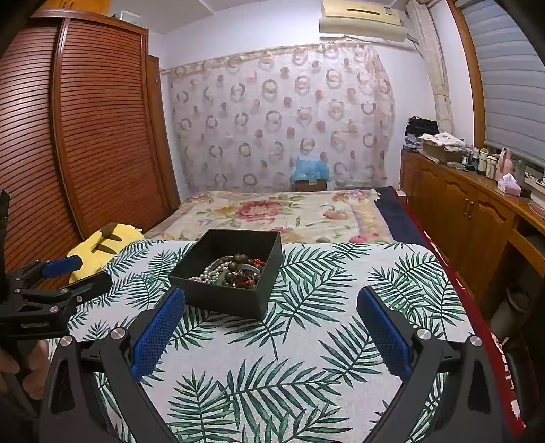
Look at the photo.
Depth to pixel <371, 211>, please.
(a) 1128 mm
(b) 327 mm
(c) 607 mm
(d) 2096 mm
a
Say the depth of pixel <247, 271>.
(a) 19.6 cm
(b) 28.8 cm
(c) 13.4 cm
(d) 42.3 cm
b
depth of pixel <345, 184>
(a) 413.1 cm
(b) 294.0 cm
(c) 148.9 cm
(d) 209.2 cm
d
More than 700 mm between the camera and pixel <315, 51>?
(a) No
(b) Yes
b
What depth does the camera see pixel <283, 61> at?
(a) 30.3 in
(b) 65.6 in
b
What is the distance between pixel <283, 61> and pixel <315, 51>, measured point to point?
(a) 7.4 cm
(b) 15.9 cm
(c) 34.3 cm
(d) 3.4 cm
c
